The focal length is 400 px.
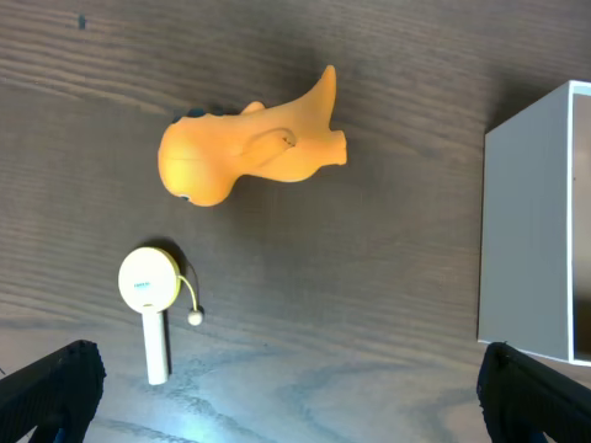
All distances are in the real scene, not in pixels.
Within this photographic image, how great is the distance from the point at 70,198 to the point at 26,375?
0.284 m

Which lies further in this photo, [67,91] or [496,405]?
[67,91]

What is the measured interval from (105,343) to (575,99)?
38.8 cm

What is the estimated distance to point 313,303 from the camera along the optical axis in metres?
0.329

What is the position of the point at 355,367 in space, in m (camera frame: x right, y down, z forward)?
(0.048, 0.118, 0.325)

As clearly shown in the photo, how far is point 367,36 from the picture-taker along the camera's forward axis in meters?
0.375

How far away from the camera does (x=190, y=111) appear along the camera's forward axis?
0.343m

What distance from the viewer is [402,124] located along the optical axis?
36.4 cm

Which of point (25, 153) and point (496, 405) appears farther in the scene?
point (25, 153)

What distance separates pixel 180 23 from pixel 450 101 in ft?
0.840

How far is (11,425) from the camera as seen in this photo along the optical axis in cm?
6.7

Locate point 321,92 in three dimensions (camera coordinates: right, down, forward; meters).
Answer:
(0.020, -0.095, 0.298)

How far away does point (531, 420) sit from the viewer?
0.252 ft

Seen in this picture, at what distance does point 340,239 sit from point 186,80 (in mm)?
193

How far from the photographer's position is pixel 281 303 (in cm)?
32.6

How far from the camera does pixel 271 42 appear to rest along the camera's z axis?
14.28 inches

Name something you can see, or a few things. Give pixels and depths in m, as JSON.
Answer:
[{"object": "orange toy", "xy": [248, 138], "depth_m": 0.279}]

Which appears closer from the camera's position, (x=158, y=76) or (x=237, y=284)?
(x=237, y=284)
